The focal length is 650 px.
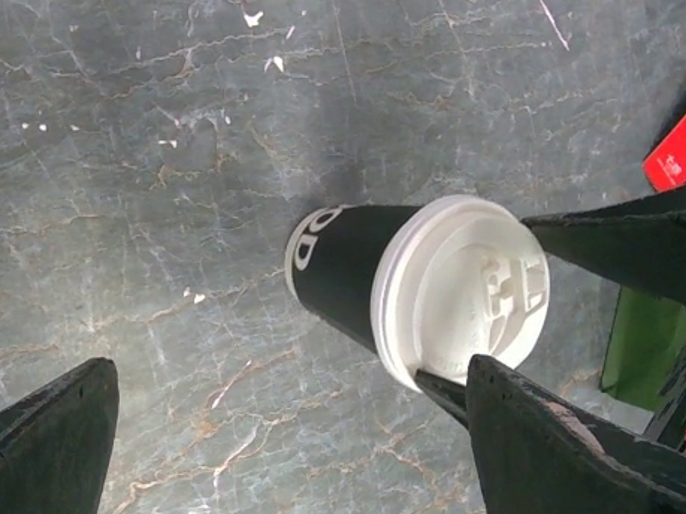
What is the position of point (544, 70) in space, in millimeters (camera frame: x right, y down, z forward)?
(139, -129, 467)

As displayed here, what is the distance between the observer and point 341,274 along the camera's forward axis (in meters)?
0.301

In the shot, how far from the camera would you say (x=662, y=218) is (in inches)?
8.86

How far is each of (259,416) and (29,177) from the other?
0.178m

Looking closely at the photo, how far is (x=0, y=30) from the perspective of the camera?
10.28 inches

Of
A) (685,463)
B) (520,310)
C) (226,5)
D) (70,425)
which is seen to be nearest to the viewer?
(685,463)

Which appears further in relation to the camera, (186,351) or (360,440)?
(360,440)

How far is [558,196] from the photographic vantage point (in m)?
0.496

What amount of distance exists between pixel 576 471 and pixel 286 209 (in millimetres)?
278

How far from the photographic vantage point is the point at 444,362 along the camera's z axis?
27.6cm

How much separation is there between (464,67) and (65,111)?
249 millimetres

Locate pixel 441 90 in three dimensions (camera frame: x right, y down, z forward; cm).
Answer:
(6.0, -10.3, 41.2)

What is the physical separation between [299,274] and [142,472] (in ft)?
0.434

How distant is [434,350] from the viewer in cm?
27.2

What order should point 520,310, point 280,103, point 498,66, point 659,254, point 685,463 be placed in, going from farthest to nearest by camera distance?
1. point 498,66
2. point 280,103
3. point 520,310
4. point 659,254
5. point 685,463

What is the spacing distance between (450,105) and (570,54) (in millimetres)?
123

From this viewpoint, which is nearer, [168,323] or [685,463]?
[685,463]

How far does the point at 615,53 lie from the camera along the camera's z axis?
20.14 inches

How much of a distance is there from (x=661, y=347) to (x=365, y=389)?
0.895ft

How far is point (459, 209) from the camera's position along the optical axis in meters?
0.278

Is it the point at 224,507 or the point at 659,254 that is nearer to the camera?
the point at 659,254

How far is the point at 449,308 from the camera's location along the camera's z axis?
0.275 m

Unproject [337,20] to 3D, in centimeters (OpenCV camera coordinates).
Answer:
(-0.4, -12.8, 35.9)
